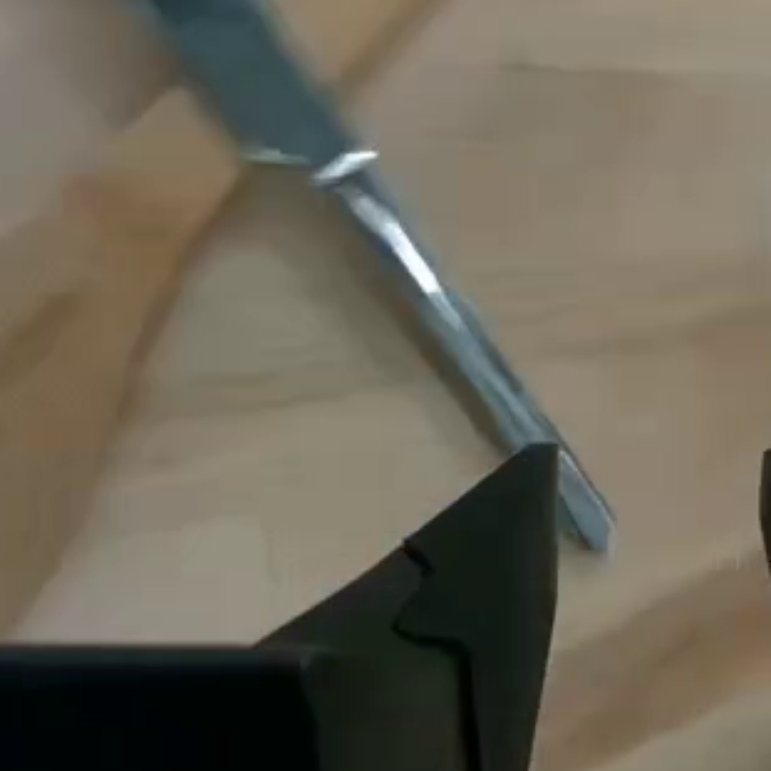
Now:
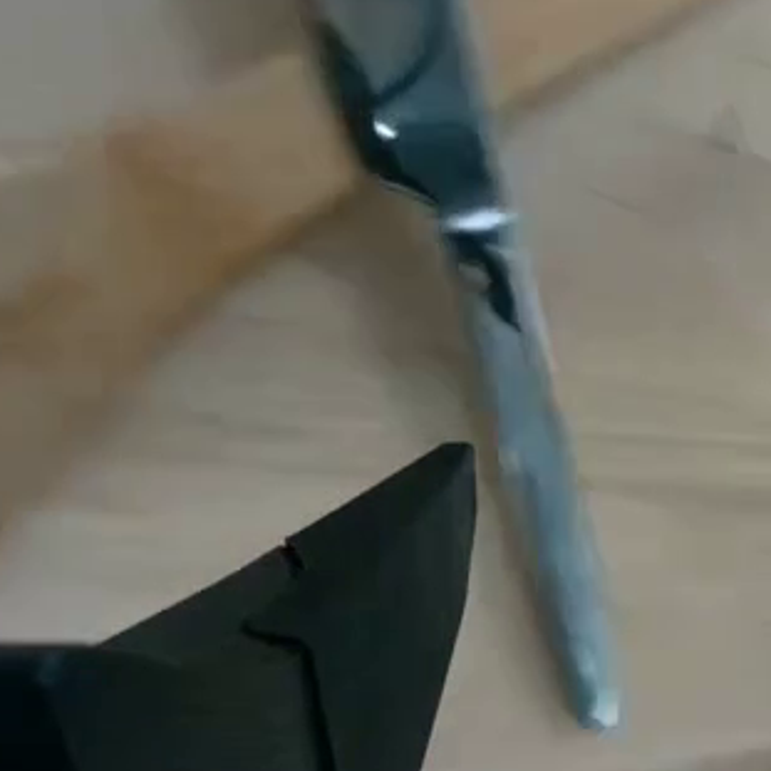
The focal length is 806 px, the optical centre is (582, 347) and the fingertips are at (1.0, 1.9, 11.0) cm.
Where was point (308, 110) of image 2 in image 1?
[197, 125]
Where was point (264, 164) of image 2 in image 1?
[179, 174]
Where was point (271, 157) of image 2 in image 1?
[183, 167]
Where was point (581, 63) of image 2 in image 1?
[385, 32]
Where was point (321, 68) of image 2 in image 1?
[199, 90]
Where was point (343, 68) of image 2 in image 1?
[215, 87]
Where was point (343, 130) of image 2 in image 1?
[226, 133]
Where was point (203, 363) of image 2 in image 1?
[184, 336]
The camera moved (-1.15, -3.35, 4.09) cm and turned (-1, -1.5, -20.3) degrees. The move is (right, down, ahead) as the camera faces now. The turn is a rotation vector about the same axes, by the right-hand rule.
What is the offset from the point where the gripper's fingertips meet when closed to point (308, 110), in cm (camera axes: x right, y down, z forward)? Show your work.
Same point in image 1: (197, 125)
Lens distortion: small
With the camera's turn undone = (197, 125) rotated by (1, 1.5, 20.3) degrees = (322, -3)
Parallax in y = -3 - 110 = -113 px
Pixels from centre = -3 - 347 = -350 px
Depth = (focal length · move down - pixels from centre · move ahead) / parallax = (806 · (-3.35) - (-350) · 4.09) / (-113) = (-2700.1 - (-1431.5)) / (-113) = -1268.6 / (-113) = 11.2 cm
Right of the camera = (x - centre x) · depth / focal length = (308 - 582) · 11.2 / 806 = -3.8 cm
Down from the camera = (y - centre y) · depth / focal length = (110 - 347) · 11.2 / 806 = -3.3 cm
From the fingertips = (right, down, depth) - fingertips = (-3.8, -3.3, 11.2) - (1.0, 1.9, 11.0) = (-4.8, -5.2, 0.2) cm
Would closing now pinch that exact spot? no
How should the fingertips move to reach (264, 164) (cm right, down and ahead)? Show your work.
Same point in image 1: (179, 174)
Lens distortion: small
With the camera's turn undone = (179, 174) rotated by (1, 1.5, 20.3) degrees = (289, 37)
Parallax in y = 37 - 164 = -127 px
Pixels from centre = 37 - 347 = -310 px
Depth = (focal length · move down - pixels from centre · move ahead) / parallax = (806 · (-3.35) - (-310) · 4.09) / (-127) = (-2700.1 - (-1267.9)) / (-127) = -1432.2 / (-127) = 11.3 cm
Right of the camera = (x - centre x) · depth / focal length = (264 - 582) · 11.3 / 806 = -4.5 cm
Down from the camera = (y - centre y) · depth / focal length = (164 - 347) · 11.3 / 806 = -2.6 cm
From the fingertips = (right, down, depth) - fingertips = (-4.5, -2.6, 11.3) - (1.0, 1.9, 11.0) = (-5.5, -4.5, 0.3) cm
Would closing now pinch that exact spot? no
